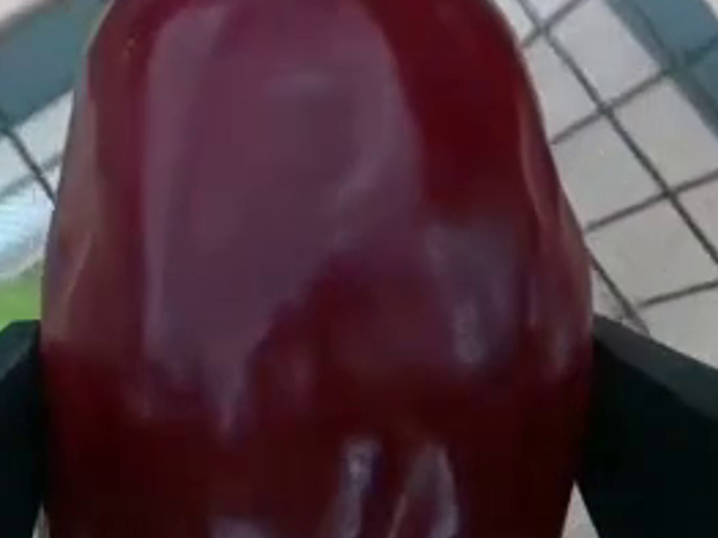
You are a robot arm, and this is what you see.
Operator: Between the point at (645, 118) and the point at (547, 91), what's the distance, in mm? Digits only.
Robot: 30
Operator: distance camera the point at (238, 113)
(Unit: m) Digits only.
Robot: 0.080
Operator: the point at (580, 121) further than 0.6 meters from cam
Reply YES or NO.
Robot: NO
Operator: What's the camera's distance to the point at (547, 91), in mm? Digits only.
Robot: 262
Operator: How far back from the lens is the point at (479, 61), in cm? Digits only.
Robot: 9.0
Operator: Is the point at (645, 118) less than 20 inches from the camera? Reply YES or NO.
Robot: YES
